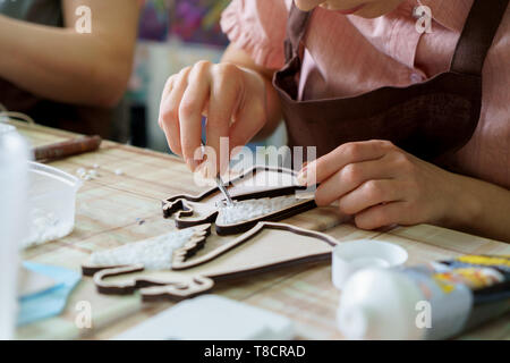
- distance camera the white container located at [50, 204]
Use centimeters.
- 83.0 cm
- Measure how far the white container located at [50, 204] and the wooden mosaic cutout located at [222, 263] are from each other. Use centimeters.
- 20.1 cm
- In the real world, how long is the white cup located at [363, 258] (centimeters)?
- 6.4 cm
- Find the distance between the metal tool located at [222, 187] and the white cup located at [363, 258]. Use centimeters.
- 21.5 cm
